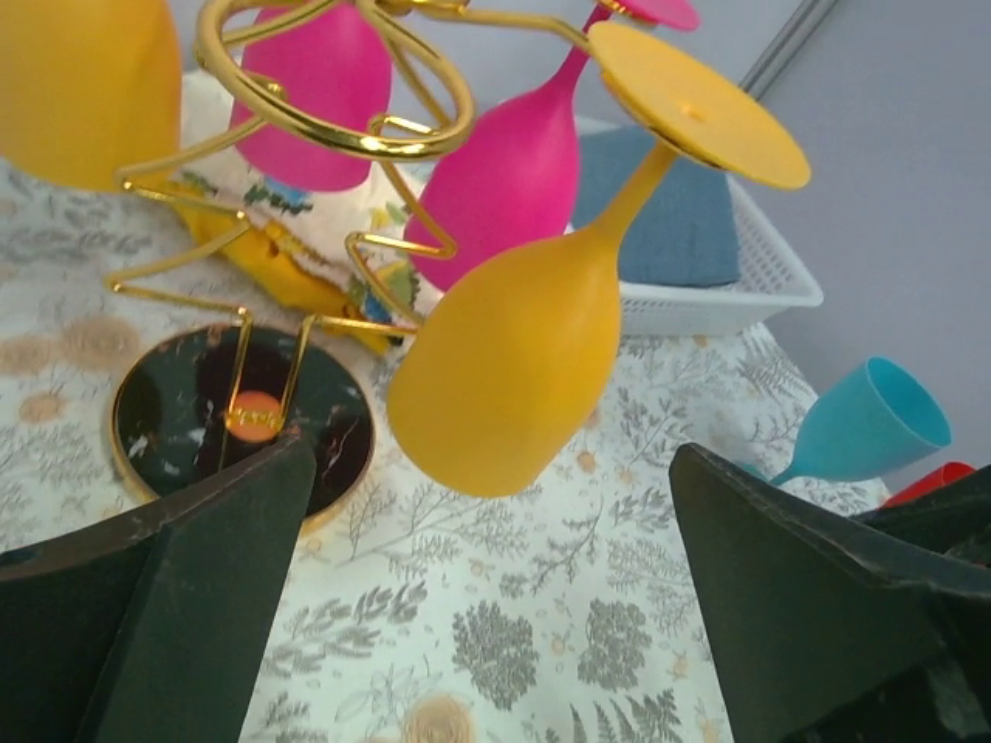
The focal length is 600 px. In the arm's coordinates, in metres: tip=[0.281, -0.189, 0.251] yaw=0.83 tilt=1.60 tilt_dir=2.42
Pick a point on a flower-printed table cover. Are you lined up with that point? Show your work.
Flower-printed table cover: at (445, 618)
Going straight down, the gripper lands at: (288, 693)
Gap right in the picture ≈ 0.084 m
Gap up in the picture ≈ 0.051 m
Picture right, in the arm's axes = (cos(yaw), sin(yaw)) = (cos(0.83), sin(0.83)) = (0.675, 0.738)
Picture up, in the arm's axes = (-sin(yaw), cos(yaw)) = (-0.738, 0.675)
Move = gap right * picture right + gap up * picture up = 0.084 * (0.675, 0.738) + 0.051 * (-0.738, 0.675) = (0.019, 0.096) m
Goal = tip + move = (0.281, -0.189) + (0.019, 0.096) = (0.300, -0.093) m
Length of the move = sqrt(0.019^2 + 0.096^2) = 0.098 m
Lined up (within 0.02 m)? 0.098 >= 0.02, so no
